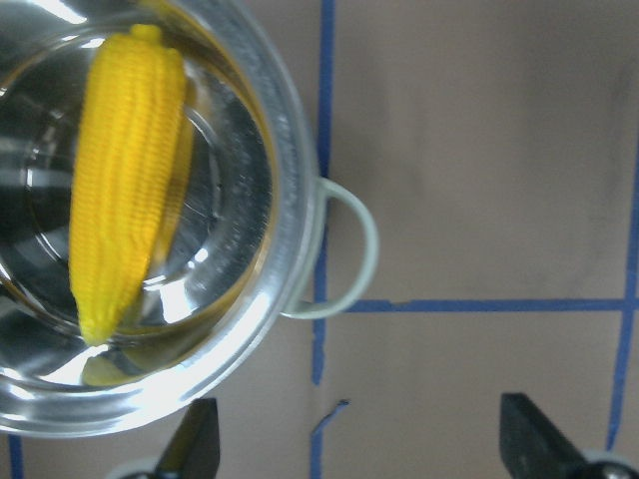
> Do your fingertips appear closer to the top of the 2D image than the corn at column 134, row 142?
no
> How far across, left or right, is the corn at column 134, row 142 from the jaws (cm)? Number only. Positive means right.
-11.3
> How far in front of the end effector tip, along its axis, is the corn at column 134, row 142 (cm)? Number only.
9.8
